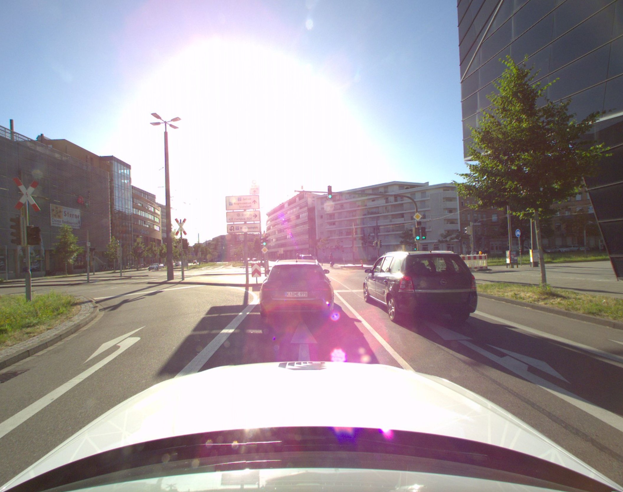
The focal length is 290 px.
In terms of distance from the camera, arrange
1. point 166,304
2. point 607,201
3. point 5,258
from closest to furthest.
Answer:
point 166,304
point 607,201
point 5,258

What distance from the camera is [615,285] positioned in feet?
33.2

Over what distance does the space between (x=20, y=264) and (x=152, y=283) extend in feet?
143

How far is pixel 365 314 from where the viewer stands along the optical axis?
7.45m

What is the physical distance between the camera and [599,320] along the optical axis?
6.33 meters

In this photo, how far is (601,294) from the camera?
28.4 feet

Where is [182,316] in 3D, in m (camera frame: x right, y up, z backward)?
(-3.57, -1.92, -7.67)

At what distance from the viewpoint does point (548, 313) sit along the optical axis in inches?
291

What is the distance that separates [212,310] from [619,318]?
9.48 metres

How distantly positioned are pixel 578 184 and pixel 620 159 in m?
4.89

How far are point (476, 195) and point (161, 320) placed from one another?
1067 centimetres

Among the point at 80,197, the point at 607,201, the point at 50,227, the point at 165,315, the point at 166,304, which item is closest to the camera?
the point at 165,315

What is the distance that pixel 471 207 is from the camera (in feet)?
34.1

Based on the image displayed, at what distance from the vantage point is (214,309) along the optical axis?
8342 millimetres

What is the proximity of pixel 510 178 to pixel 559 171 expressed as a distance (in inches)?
44.1

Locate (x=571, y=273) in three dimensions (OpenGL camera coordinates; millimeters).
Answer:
(12584, -1356, -14561)

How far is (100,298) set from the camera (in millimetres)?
12246

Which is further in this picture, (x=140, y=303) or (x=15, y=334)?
(x=140, y=303)

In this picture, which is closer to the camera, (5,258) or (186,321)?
(186,321)

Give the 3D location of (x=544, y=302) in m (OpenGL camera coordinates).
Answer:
(6.37, -1.54, -8.19)

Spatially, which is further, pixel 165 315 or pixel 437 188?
pixel 437 188

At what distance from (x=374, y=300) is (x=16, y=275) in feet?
199

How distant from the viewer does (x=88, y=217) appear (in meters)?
60.0
